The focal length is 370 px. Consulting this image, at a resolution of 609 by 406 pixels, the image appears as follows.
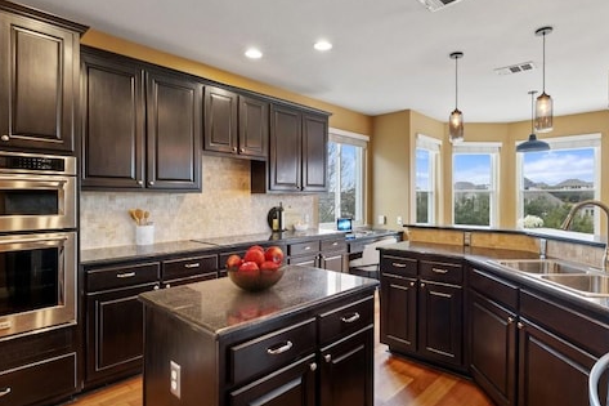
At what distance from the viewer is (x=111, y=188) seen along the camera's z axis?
2.94 metres

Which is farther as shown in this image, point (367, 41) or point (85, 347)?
point (367, 41)

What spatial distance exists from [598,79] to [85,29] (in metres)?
5.02

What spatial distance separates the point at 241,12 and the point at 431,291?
8.30ft

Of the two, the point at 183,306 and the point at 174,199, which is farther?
the point at 174,199

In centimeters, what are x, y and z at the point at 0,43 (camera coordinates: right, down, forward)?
(-176, -93, 223)

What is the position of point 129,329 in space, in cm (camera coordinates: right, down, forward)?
(-128, 93, 276)

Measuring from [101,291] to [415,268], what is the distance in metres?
2.32

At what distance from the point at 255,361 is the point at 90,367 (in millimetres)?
1865

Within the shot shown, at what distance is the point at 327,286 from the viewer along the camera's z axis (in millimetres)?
1788

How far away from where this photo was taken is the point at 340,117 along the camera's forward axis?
5.47 metres

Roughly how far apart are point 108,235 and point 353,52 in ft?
8.89

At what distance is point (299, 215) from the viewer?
16.1ft

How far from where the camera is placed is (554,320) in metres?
1.77

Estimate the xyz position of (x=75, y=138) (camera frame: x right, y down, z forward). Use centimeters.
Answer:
(-151, -43, 252)

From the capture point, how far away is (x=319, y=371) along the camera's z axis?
1.60m

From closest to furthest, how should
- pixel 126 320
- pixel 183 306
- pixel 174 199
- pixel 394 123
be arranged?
pixel 183 306 < pixel 126 320 < pixel 174 199 < pixel 394 123

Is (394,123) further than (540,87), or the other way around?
(394,123)

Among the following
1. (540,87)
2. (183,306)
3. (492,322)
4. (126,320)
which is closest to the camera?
(183,306)

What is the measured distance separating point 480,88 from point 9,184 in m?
4.70

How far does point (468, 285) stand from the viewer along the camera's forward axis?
263 centimetres

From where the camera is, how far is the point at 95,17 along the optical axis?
2.84 metres

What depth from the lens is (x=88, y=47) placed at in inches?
110
